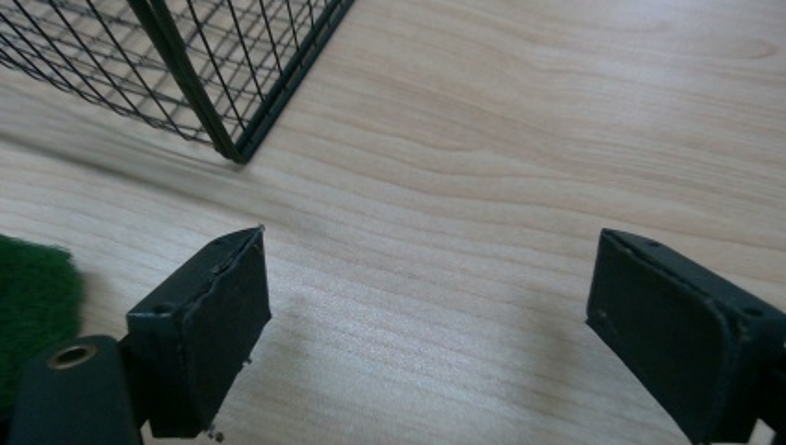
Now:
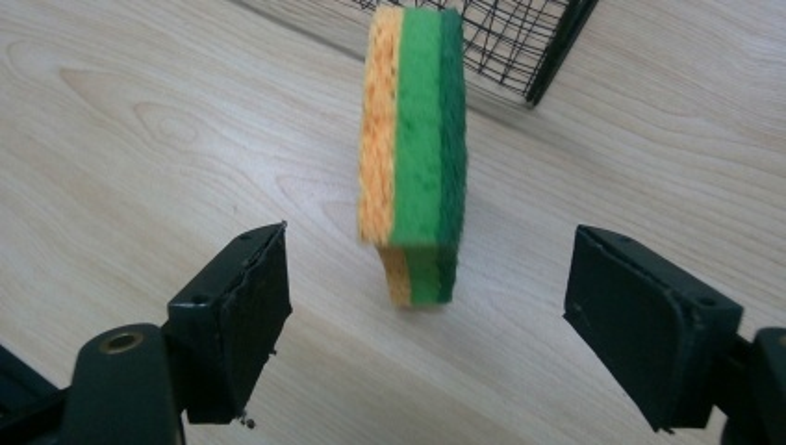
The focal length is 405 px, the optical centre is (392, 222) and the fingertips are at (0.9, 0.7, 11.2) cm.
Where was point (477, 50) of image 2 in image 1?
[162, 100]
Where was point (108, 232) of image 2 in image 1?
out of view
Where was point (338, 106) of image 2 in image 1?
out of view
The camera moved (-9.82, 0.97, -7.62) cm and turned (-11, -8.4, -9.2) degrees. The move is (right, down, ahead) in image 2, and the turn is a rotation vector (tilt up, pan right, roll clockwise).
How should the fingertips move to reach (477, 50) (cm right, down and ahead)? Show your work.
Same point in image 1: (162, 100)
Lens distortion: small
With the camera's turn undone = (162, 100) rotated by (11, 8.4, 9.2) degrees = (247, -12)
Parallax in x = 247 - 477 = -230 px
Pixels from centre = 247 - 392 = -145 px
Depth = (focal length * move right - pixels from centre * move ahead) / parallax = (405 * (-9.82) - (-145) * (-7.62)) / (-230) = (-3977.1 - 1104.9) / (-230) = -5082 / (-230) = 22.1 cm
Right of the camera = (x - centre x) * depth / focal length = (477 - 392) * 22.1 / 405 = 4.6 cm
Down from the camera = (y - centre y) * depth / focal length = (50 - 222) * 22.1 / 405 = -9.4 cm
From the fingertips = (right, down, depth) - fingertips = (4.6, -9.4, 22.1) - (0.9, 0.7, 11.2) = (3.7, -10.1, 10.9) cm
Would the fingertips close on that exact spot? no
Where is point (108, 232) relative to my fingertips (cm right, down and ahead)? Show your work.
Same point in image 1: out of view, so can't triangulate
Depth by eye: about 20.5 cm
Right of the camera = (x - centre x) * depth / focal length = (108 - 392) * 20.5 / 405 = -14.4 cm
Down from the camera = (y - centre y) * depth / focal length = (232 - 222) * 20.5 / 405 = 0.5 cm
From the fingertips = (right, down, depth) - fingertips = (-14.4, 0.5, 20.5) - (0.9, 0.7, 11.2) = (-15.3, -0.2, 9.3) cm
Would the fingertips close on that exact spot? no
